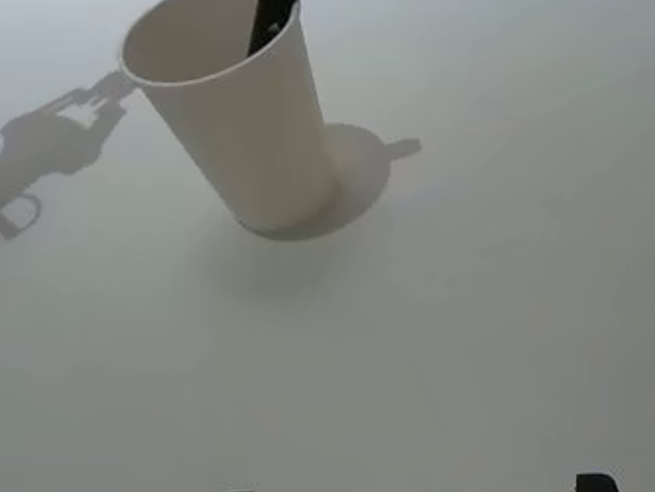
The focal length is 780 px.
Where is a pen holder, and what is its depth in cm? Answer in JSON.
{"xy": [242, 115], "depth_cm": 35.4}
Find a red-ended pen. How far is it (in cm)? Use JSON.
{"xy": [274, 2], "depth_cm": 35.7}
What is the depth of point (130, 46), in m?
0.373
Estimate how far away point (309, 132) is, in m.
0.395
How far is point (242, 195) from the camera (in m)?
0.400
